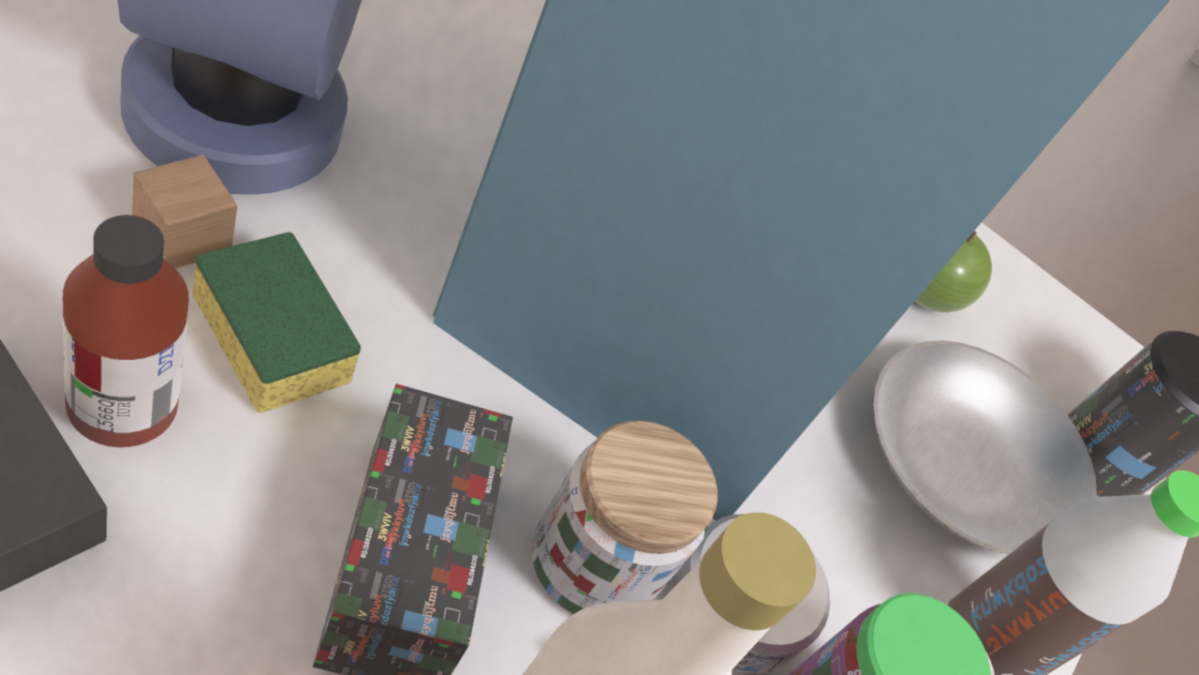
Quick one: depth of the sponge at (274,321) in cm? No need to be exact. Return JSON.
Answer:
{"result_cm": 66}
what depth is the point at (1196,465) at
Use cm. No need to be exact. Return JSON.
Answer:
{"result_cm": 205}
How far away from the viewer does the bottle at (1081,577) sit in cm? No need to be exact. Return JSON.
Answer:
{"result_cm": 61}
From this vantage point, how far off is the block at (185,208) in cm? No need to be exact. Return JSON.
Answer:
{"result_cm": 68}
